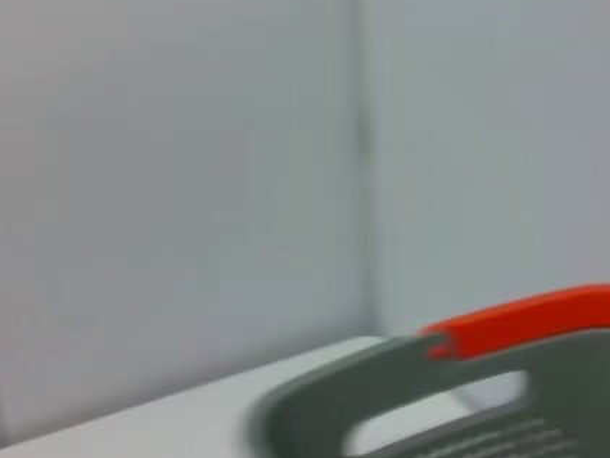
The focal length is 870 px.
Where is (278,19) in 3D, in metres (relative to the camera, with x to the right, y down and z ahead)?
(-0.024, -0.187, 0.776)

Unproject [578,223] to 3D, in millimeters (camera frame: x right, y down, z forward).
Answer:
(186, -4, 592)

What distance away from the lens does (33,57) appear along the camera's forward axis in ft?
2.36

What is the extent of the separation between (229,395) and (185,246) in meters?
0.14

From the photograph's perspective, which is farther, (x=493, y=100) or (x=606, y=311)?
(x=493, y=100)

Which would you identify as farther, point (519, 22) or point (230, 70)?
point (230, 70)

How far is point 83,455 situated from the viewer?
2.477 ft

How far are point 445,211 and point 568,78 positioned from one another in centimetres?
19.8

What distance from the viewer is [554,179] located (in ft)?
1.99

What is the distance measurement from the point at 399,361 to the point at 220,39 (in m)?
0.39

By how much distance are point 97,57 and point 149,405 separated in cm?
31.8

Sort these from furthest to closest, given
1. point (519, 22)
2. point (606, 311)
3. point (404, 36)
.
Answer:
1. point (404, 36)
2. point (519, 22)
3. point (606, 311)

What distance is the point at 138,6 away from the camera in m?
0.73

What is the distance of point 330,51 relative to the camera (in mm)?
802

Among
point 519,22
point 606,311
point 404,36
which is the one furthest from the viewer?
point 404,36

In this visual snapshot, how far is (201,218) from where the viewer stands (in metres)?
0.82

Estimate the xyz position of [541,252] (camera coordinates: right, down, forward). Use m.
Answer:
(0.172, 0.017, 0.635)

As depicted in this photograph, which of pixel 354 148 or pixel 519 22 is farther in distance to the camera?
pixel 354 148

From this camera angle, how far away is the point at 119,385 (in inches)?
33.35

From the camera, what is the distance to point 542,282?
64.1cm

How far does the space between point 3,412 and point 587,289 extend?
0.55m

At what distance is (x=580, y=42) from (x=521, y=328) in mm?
191

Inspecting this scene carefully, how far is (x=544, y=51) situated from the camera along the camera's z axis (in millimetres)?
587
